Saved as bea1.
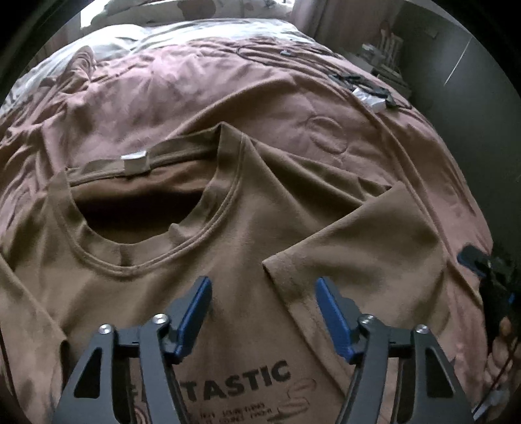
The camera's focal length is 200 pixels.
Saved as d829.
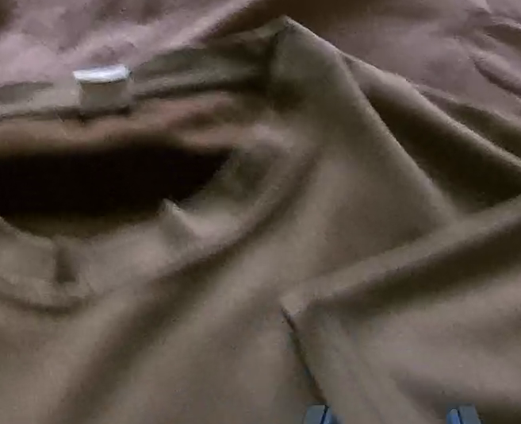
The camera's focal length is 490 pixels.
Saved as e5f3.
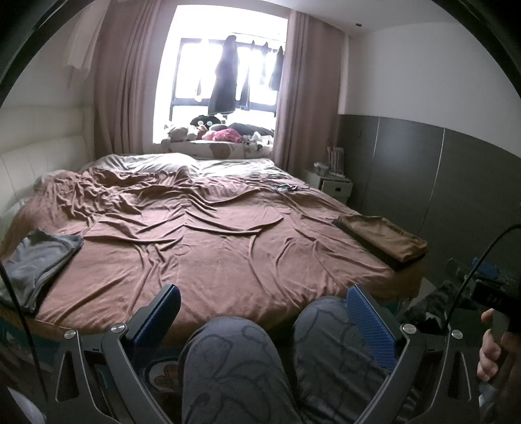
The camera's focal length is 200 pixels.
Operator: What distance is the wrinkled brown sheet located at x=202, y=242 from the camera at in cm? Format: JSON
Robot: {"result_cm": 56.6}
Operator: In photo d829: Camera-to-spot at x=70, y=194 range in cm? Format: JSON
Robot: {"result_cm": 18.0}
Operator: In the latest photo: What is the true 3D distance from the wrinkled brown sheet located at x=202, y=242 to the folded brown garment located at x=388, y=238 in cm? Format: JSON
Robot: {"result_cm": 61.6}
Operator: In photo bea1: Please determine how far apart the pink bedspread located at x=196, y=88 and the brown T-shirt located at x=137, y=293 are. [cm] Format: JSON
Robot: {"result_cm": 21.4}
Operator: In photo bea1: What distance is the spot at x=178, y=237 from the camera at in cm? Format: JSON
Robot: {"result_cm": 13.0}
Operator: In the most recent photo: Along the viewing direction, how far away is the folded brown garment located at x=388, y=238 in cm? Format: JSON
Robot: {"result_cm": 60.4}
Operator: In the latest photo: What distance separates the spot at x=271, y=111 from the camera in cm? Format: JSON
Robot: {"result_cm": 237.4}
